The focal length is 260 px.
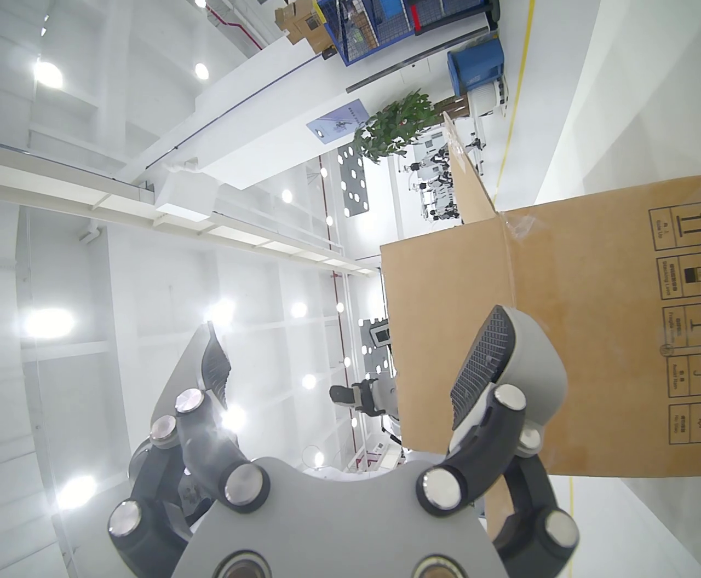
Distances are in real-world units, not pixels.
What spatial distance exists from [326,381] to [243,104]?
244.46 inches

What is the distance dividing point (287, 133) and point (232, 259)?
2.914 m

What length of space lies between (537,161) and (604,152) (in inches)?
105.08

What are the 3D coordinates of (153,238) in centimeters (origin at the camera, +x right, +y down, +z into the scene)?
(-312.6, -87.2, 431.9)

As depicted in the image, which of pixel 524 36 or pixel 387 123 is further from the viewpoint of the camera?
pixel 387 123

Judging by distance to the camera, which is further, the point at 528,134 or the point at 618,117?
the point at 528,134

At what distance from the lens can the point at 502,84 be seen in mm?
3039

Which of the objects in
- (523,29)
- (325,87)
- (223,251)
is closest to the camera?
(523,29)

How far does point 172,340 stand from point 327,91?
13.927 feet

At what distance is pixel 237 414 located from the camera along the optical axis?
4900mm

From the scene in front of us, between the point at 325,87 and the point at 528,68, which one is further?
the point at 325,87

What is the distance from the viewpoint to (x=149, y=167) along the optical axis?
4105 mm

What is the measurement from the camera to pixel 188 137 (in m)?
4.046

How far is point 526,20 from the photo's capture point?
188.3 cm

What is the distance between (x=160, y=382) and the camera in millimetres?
4010

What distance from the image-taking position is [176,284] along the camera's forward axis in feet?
14.821

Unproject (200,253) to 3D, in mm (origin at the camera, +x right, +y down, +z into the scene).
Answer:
(-2686, -712, 4965)

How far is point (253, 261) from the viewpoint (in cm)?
594.8

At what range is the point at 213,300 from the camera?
500.1 cm

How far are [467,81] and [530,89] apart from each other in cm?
111.5

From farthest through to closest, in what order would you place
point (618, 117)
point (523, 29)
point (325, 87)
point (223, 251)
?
point (223, 251)
point (325, 87)
point (523, 29)
point (618, 117)

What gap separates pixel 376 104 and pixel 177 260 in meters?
4.010

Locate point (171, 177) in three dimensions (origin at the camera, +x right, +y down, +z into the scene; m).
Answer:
(-2.529, -1.684, 3.827)
